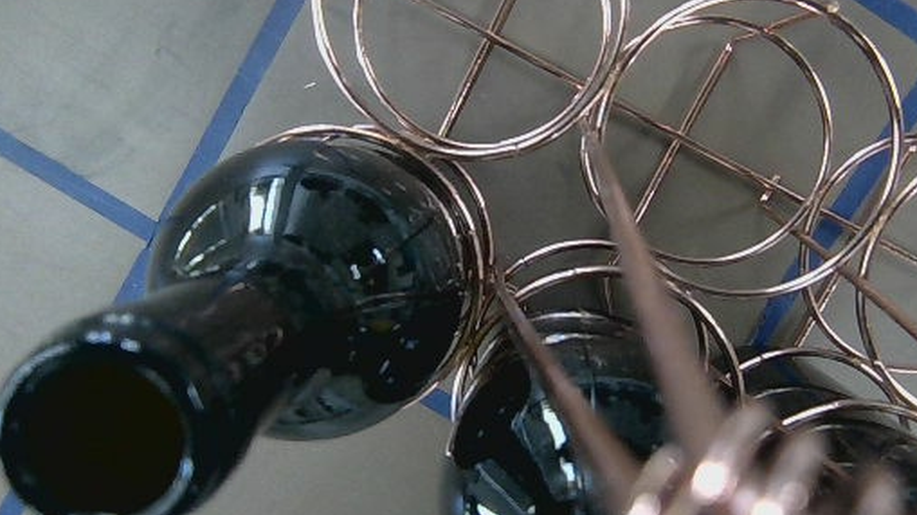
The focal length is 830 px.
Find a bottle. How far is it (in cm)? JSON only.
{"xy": [316, 283], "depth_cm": 17.6}
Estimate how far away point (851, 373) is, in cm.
35.8
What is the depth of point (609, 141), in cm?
34.3
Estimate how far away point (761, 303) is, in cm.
35.5
